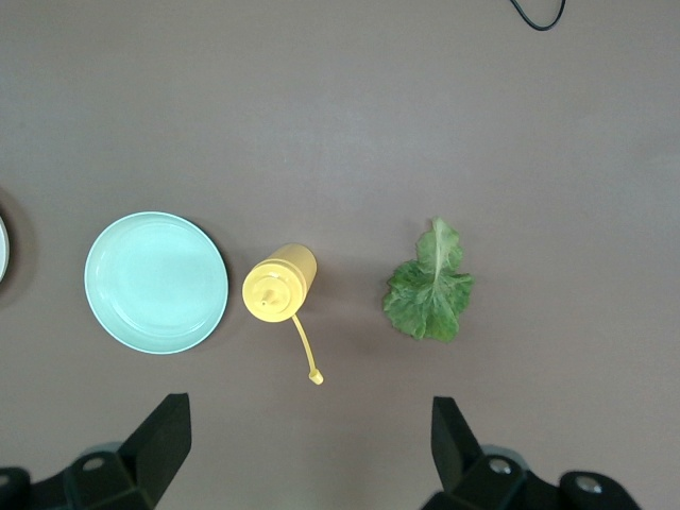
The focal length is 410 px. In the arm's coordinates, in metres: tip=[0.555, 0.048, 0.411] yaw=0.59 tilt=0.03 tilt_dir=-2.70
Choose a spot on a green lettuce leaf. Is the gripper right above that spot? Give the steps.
Green lettuce leaf: at (423, 303)
Where the gripper would land: (340, 266)
Offset right in the image ≈ 0.114 m
Offset up in the image ≈ -0.051 m
Image right, in the arm's axes = (cos(yaw), sin(yaw)) = (cos(0.59), sin(0.59)) = (0.831, 0.556)
Image up, in the arm's axes = (-sin(yaw), cos(yaw)) = (-0.556, 0.831)
Move = offset right * image right + offset up * image up = 0.114 * (0.831, 0.556) + (-0.051) * (-0.556, 0.831) = (0.123, 0.021) m
Target = tip + move = (0.555, 0.048) + (0.123, 0.021) = (0.678, 0.069) m
Distance to move = sqrt(0.123^2 + 0.021^2) = 0.125 m
Lined up (within 0.02 m)? 0.125 >= 0.02, so no
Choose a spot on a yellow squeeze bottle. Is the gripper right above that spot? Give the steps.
Yellow squeeze bottle: at (277, 286)
Where the gripper would land: (340, 266)
Offset right in the image ≈ -0.057 m
Offset up in the image ≈ 0.005 m, after correcting for the viewing angle (in raw pixels, the point is below the landing spot)
Image right, in the arm's axes = (cos(yaw), sin(yaw)) = (cos(0.59), sin(0.59)) = (0.831, 0.556)
Image up, in the arm's axes = (-sin(yaw), cos(yaw)) = (-0.556, 0.831)
Move = offset right * image right + offset up * image up = -0.057 * (0.831, 0.556) + 0.005 * (-0.556, 0.831) = (-0.050, -0.028) m
Target = tip + move = (0.555, 0.048) + (-0.050, -0.028) = (0.505, 0.020) m
Distance to move = sqrt((-0.050)^2 + (-0.028)^2) = 0.057 m
Lined up (within 0.02 m)? 0.057 >= 0.02, so no
